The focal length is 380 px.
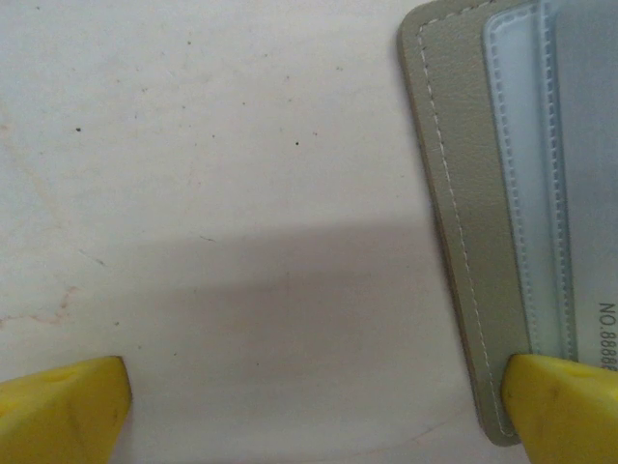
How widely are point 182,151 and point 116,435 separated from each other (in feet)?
0.227

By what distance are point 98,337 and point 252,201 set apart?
48 millimetres

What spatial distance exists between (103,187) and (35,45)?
27mm

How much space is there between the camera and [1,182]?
2.98 inches

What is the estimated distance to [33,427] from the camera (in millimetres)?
64

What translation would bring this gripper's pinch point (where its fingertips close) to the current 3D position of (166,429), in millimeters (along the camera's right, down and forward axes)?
(-37, 15, 1)

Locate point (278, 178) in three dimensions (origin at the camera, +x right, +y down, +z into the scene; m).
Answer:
(-0.006, -0.011, 0.076)

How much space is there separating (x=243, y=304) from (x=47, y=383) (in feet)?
0.137

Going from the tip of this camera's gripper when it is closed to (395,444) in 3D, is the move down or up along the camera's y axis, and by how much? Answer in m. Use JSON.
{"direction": "down", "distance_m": 0.020}

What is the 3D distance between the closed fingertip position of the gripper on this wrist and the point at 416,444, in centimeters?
3.3

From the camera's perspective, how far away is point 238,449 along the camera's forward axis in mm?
97

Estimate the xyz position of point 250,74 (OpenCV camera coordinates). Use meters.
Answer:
(-0.011, -0.029, 0.071)

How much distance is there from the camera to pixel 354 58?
0.070 meters

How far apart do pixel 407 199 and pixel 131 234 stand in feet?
0.190

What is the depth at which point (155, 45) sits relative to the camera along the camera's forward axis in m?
0.069

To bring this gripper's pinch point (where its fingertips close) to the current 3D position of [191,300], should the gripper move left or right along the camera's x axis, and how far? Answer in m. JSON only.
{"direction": "left", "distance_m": 0.028}

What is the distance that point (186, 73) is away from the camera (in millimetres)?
70

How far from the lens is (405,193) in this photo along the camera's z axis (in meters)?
0.078

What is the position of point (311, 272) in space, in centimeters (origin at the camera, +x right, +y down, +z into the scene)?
(0.0, 0.9, 8.3)

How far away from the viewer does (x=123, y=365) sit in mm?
92

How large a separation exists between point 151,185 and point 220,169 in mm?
15

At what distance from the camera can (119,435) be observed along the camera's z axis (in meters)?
0.095

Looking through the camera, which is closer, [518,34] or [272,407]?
[518,34]
